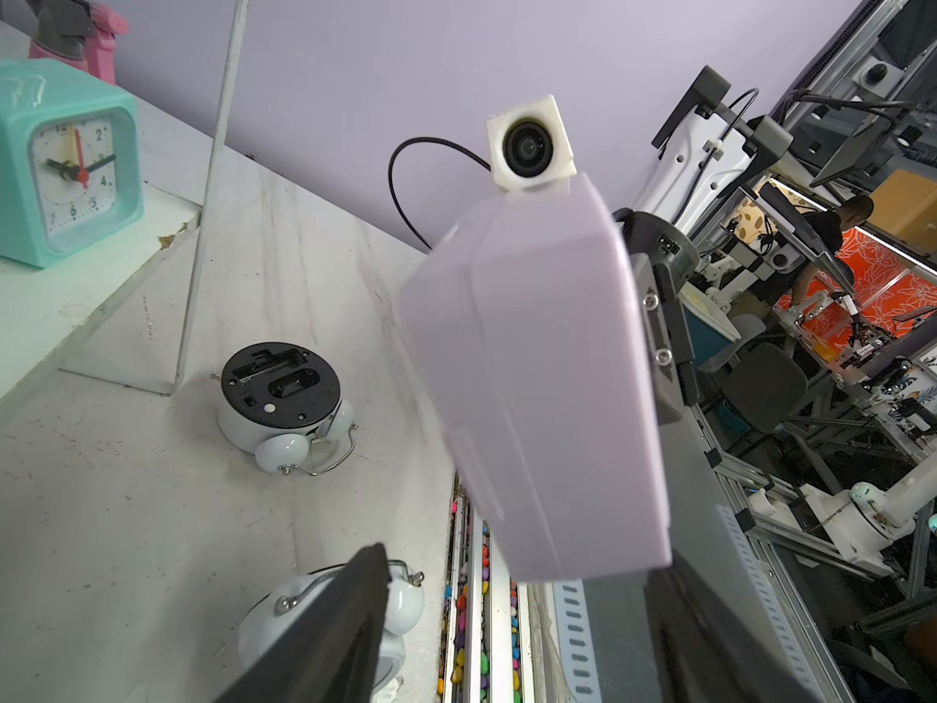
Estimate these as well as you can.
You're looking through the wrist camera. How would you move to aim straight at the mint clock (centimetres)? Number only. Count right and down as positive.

-18.3, -8.4

